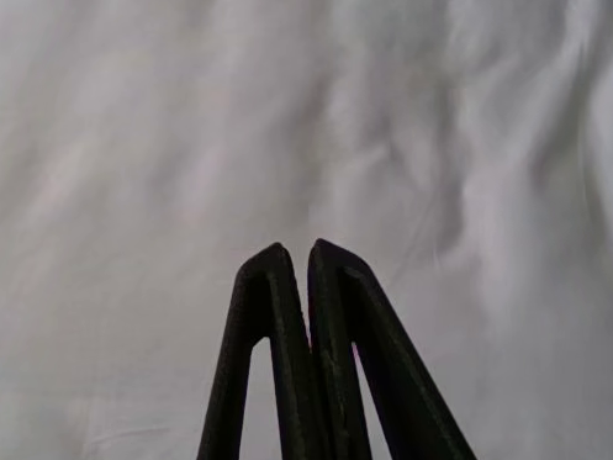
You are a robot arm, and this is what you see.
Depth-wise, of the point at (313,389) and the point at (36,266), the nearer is the point at (313,389).
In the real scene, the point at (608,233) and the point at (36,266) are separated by 10in, point to point.
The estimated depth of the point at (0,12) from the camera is 16in.
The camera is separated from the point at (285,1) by 18in.
